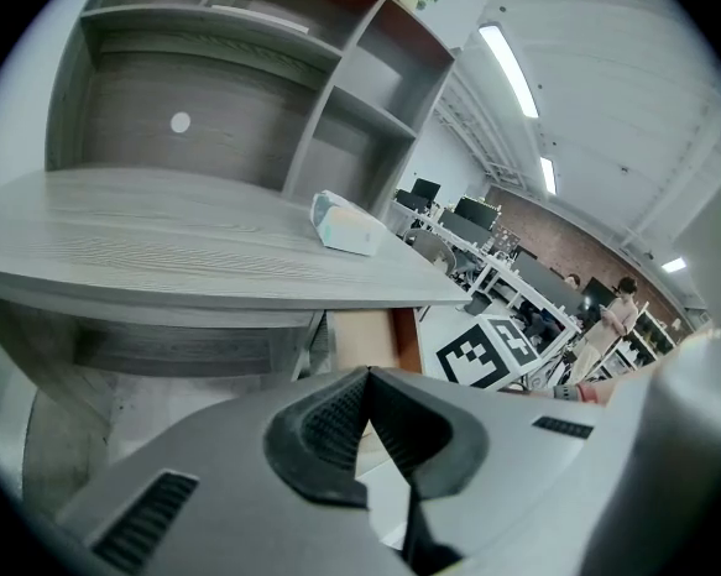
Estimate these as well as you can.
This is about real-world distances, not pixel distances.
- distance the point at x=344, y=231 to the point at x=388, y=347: 23.6 cm
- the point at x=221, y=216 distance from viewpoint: 19.9 cm
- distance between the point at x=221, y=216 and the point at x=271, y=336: 35.5 cm
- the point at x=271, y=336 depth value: 46.9 cm
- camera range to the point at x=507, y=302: 356.2 cm
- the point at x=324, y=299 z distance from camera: 16.0 cm
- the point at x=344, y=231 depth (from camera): 24.5 cm
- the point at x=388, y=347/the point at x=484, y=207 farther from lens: the point at x=484, y=207
